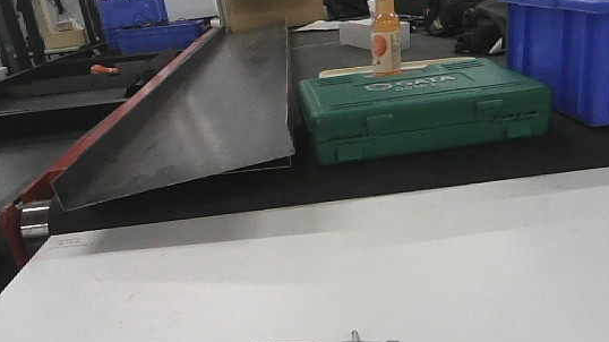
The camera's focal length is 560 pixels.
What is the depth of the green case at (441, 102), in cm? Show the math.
True size ≈ 34.1 cm
Edge pixels: (304, 120), (547, 89)
Size in pixels = √((547 − 304)² + (120 − 89)²) = 245 px
Depth = focal length × true size ÷ size in pixels = 560 × 34.1 ÷ 245 = 77.9 cm
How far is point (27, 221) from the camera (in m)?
0.78
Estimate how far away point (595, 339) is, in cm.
45.3
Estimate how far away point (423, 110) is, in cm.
77.6
